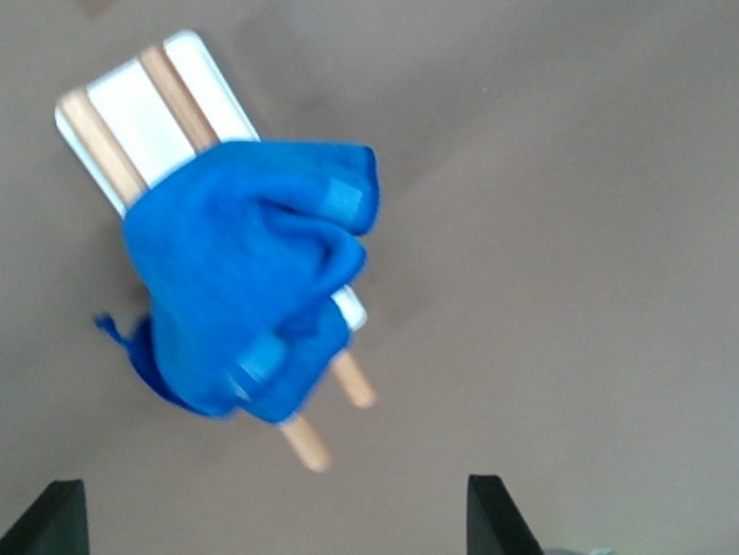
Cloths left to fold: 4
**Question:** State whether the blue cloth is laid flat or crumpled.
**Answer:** crumpled

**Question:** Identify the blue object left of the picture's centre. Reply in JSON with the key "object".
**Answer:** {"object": "cloth"}

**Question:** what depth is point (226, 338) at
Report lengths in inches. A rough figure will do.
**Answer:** 12

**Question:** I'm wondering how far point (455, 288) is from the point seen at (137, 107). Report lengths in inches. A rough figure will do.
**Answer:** 11

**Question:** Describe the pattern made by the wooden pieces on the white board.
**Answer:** two parallel tan stripes

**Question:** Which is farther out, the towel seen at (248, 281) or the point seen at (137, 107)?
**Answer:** point seen at (137, 107)

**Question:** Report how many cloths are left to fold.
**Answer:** 4 cloths

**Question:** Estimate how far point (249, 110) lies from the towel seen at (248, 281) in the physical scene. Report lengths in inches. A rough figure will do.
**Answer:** 7

